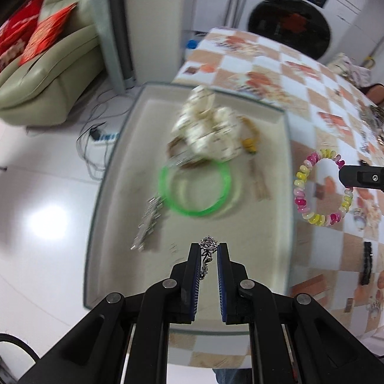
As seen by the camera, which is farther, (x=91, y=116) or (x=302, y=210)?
(x=91, y=116)

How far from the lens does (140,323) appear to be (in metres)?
0.048

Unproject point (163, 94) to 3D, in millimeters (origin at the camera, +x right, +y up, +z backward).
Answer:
(-44, 143, -240)

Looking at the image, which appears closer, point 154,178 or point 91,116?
point 154,178

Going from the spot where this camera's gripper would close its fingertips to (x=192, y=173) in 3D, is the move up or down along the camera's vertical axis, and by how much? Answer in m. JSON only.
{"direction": "up", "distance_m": 0.063}

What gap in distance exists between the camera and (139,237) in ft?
0.604

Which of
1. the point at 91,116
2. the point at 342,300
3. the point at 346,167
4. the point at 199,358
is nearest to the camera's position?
the point at 346,167

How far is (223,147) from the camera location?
0.189 metres

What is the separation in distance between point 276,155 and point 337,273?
0.673 ft

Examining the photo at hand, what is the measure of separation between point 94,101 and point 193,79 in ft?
3.181

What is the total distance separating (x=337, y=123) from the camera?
0.914 feet

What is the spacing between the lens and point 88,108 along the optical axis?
0.911 meters

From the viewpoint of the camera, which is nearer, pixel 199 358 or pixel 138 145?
pixel 199 358

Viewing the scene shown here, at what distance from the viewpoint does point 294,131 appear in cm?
25.7

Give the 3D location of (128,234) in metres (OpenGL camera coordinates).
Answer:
(-0.071, -0.046, -0.189)

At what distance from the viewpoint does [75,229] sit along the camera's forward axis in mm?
709

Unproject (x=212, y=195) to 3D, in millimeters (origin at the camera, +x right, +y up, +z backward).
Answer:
(24, -5, -207)

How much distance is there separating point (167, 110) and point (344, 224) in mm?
326

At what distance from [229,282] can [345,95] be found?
576 mm

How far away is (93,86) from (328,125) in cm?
131.2

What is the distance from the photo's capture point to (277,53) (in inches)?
13.17

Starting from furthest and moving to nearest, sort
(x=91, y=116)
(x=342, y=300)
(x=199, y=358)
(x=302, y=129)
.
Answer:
(x=91, y=116)
(x=302, y=129)
(x=342, y=300)
(x=199, y=358)

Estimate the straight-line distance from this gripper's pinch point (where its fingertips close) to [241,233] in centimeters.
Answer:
8.1

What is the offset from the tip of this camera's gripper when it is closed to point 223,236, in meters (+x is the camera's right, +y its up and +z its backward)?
(0.021, -0.007, -0.066)

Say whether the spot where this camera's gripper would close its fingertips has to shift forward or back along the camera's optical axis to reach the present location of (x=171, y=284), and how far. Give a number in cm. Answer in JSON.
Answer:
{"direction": "back", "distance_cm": 5.7}

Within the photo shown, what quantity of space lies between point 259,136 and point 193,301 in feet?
0.773

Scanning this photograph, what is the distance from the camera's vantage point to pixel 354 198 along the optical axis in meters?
0.228
